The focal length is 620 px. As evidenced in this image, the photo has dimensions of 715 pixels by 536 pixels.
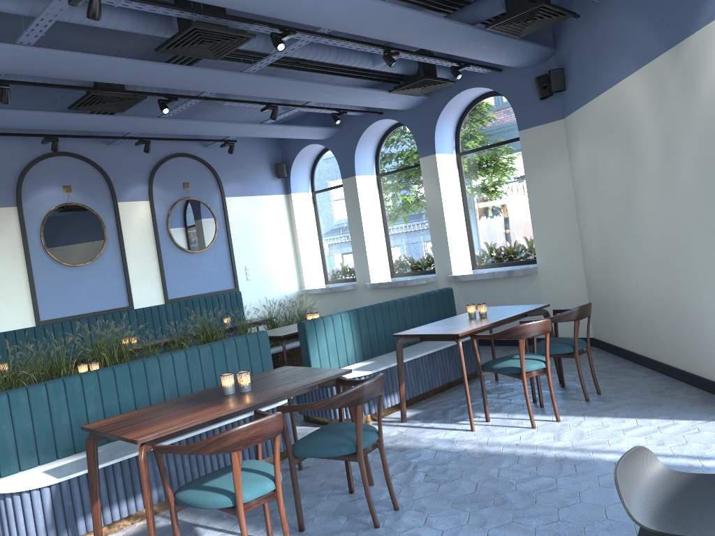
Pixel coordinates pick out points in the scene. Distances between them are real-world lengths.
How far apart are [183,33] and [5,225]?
4.35m

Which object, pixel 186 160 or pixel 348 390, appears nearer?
pixel 348 390

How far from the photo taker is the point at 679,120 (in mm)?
4755

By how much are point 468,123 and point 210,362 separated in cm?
551

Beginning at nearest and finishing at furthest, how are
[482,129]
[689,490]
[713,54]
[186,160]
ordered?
1. [689,490]
2. [713,54]
3. [482,129]
4. [186,160]

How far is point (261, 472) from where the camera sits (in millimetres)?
3049

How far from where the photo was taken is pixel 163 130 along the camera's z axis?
7877mm

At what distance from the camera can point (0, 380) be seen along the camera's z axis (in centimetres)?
566

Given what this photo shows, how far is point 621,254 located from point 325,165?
5899 millimetres

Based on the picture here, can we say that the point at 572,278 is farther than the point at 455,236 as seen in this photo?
No

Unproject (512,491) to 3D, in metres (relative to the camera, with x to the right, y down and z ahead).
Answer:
(0.89, 1.28, 3.55)

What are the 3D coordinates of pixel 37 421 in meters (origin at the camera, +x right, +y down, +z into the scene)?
(-2.00, 0.96, 3.88)

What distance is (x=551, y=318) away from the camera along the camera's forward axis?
5.10 meters

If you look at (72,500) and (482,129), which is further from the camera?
(482,129)

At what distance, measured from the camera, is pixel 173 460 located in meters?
4.05

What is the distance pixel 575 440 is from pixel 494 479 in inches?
32.0

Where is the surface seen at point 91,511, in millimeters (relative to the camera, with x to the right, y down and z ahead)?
(-1468, 1345, 3422)

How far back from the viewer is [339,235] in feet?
35.5

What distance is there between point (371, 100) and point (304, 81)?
1288 millimetres

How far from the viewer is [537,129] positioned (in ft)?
24.4

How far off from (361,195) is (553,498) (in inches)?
270

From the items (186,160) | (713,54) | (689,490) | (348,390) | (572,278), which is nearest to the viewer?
(689,490)

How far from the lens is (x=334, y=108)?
27.7ft
